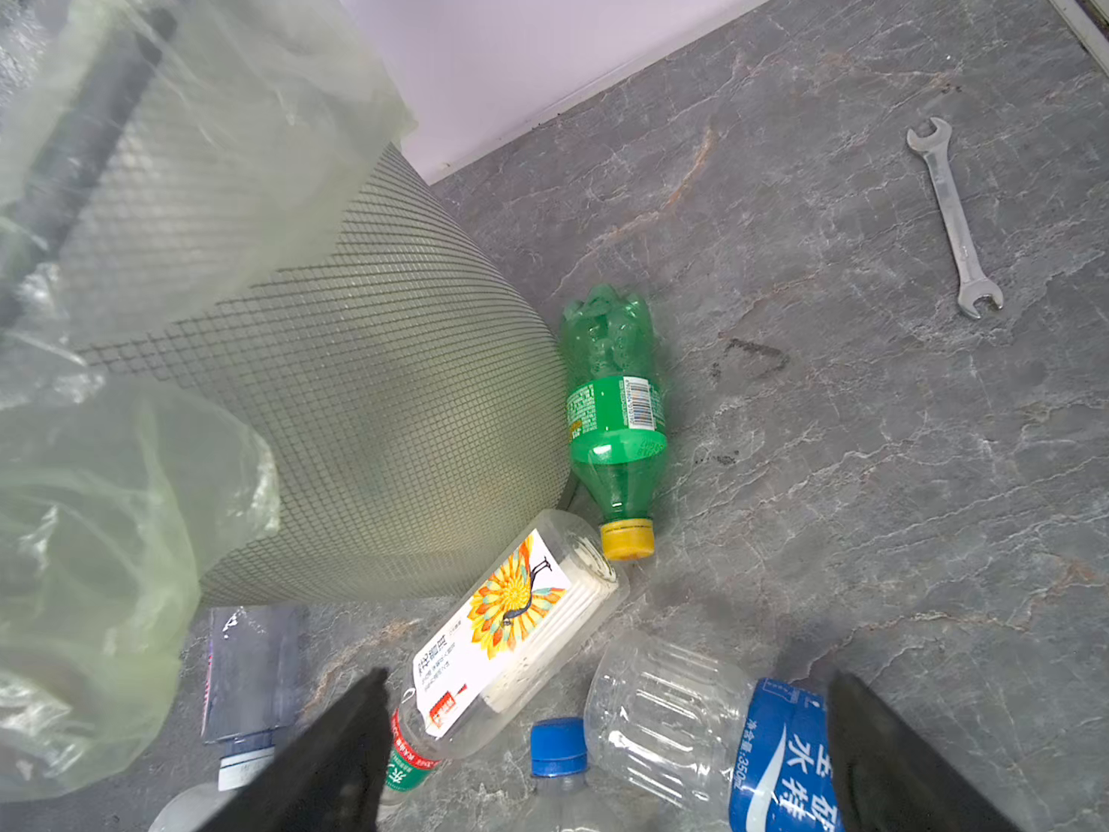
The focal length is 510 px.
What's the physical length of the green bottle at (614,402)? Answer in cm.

~16.9 centimeters

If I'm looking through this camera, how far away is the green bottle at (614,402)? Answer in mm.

~297 millimeters

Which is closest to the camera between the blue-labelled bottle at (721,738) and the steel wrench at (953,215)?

The blue-labelled bottle

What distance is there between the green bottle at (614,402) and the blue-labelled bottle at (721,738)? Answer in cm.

~16.5 centimeters

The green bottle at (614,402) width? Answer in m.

~0.058 meters

